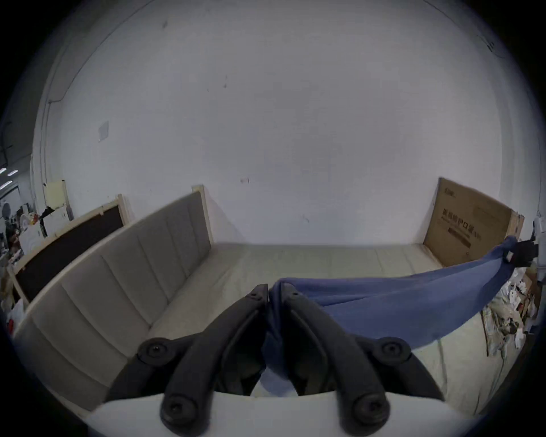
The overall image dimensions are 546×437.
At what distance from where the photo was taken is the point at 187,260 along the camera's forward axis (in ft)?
2.285

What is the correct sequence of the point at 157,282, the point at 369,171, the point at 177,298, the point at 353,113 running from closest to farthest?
1. the point at 157,282
2. the point at 177,298
3. the point at 353,113
4. the point at 369,171

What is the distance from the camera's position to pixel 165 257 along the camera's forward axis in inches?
21.39

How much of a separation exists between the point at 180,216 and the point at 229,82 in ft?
2.373

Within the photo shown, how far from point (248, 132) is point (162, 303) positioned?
2.846ft

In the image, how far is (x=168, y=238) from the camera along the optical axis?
56.9cm

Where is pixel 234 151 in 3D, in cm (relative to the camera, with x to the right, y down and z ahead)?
(-19.9, -35.0, 77.8)

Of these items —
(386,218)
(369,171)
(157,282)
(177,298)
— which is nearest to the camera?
(157,282)

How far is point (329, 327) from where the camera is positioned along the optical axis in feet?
0.194

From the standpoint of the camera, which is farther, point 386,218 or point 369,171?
point 386,218

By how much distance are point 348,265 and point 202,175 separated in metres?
0.921

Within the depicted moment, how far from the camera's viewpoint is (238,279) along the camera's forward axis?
0.679 metres

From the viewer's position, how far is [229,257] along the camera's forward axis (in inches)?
32.97

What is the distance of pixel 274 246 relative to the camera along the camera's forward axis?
3.078ft

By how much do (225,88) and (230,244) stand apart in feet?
2.958

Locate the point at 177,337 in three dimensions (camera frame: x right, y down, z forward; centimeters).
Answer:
(-32.1, 39.7, 38.7)

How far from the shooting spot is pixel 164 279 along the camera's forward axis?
1.715 ft

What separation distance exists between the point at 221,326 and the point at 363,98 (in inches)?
38.22

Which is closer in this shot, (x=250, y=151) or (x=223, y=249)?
(x=250, y=151)

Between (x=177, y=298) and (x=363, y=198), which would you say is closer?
(x=177, y=298)

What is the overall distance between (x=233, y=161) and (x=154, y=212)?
0.469 metres

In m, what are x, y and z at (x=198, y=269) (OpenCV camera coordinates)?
(-0.377, 0.255, 0.739)

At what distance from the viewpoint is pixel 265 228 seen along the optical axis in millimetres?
926
